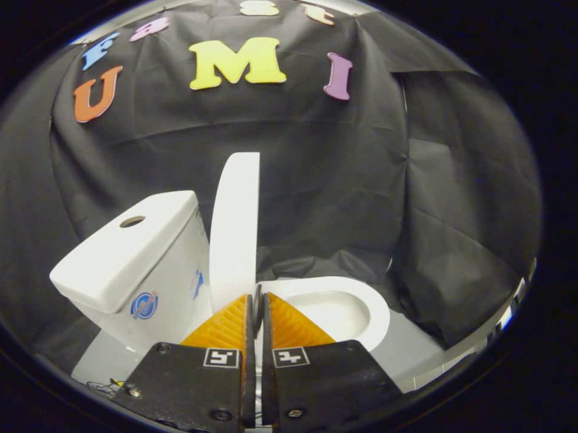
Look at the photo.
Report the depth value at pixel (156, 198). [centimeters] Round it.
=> Approx. 39 centimeters.
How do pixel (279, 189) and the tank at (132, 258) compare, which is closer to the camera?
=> The tank at (132, 258).
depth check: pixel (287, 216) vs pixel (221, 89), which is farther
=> Pixel (287, 216).
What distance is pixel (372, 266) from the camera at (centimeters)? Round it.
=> Approx. 112 centimeters.
